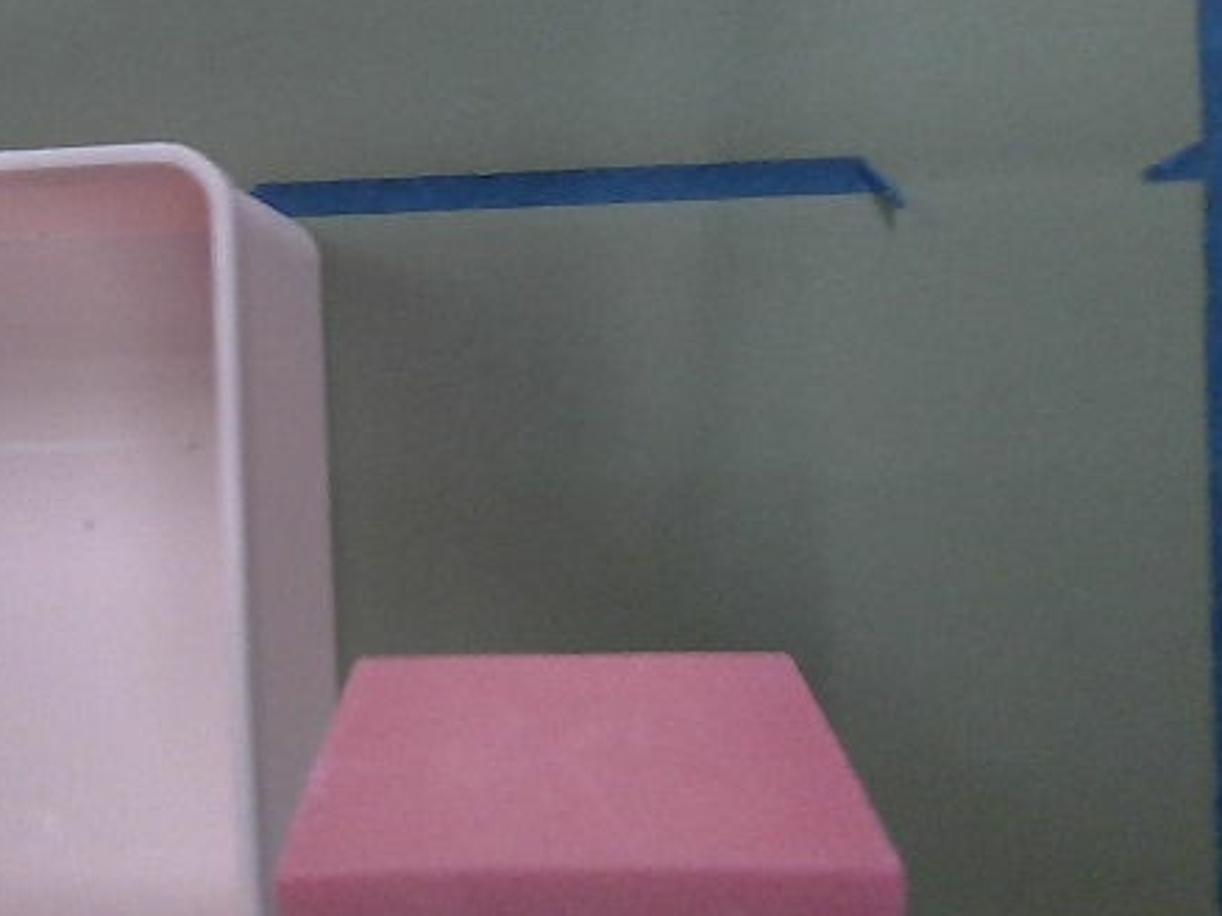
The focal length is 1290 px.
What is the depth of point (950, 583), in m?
0.343
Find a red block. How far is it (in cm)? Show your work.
Position in the image: (619, 831)
Edges: (290, 832), (883, 832)
Size in the image = 883 - 290 = 593 px
Actual size ≈ 6.3 cm
Depth = focal length · actual size / size in the image = 1290 · 6.3 / 593 = 13.7 cm
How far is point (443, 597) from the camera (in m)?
0.362
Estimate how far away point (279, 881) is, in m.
0.131
